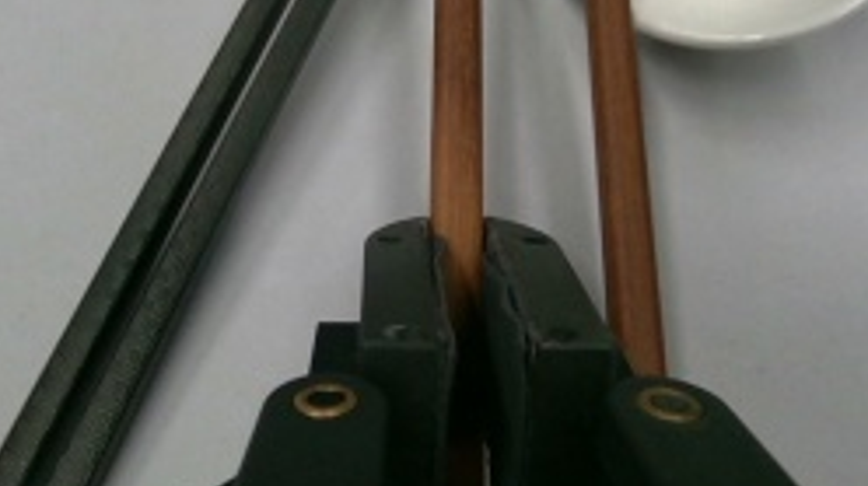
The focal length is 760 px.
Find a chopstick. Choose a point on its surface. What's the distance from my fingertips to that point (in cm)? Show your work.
Where the fingertips would meet: at (437, 268), depth ≈ 11.2 cm
Chopstick: at (85, 396), depth ≈ 10.8 cm
Ahead = object depth − fingertip depth = 10.8 − 11.2 = -0.4 cm
Right of the fingertips ≈ -5.0 cm
Down from the fingertips ≈ 1.8 cm
Straight-line distance = √(ahead² + right² + down²) = √((-0.4)² + (-5.0)² + 1.8²) = 5.3 cm
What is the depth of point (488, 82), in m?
0.129
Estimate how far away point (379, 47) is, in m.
0.132
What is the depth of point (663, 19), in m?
0.114
